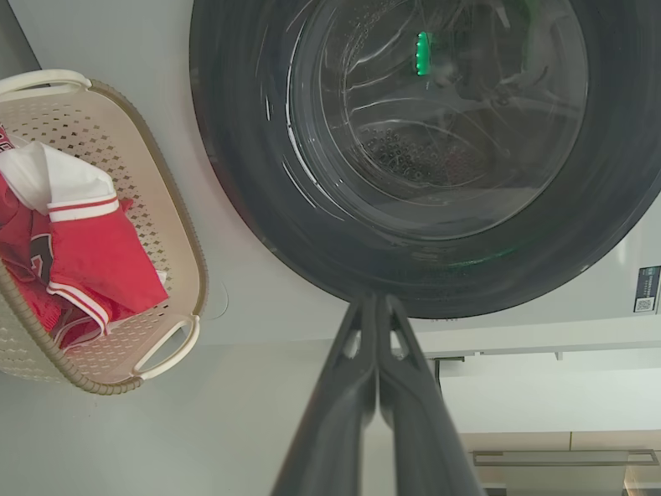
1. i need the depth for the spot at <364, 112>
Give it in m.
0.489
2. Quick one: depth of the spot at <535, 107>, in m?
0.418
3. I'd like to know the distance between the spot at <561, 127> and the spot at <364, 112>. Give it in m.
0.219
